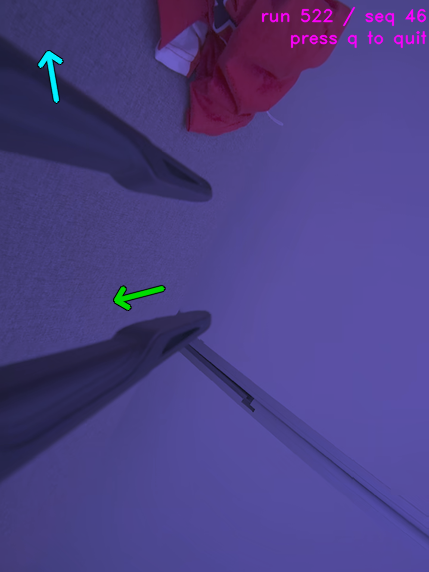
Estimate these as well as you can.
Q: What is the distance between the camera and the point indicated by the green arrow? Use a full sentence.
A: The camera sees the point indicated by the green arrow at a depth of 12.7 inches.
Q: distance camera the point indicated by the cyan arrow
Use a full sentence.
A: The photo places the point indicated by the cyan arrow at a depth of 6.4 inches.
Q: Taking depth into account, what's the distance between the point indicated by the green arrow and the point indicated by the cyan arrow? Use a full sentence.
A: Between the point indicated by the green arrow and the point indicated by the cyan arrow, the distance is 8.8 inches.
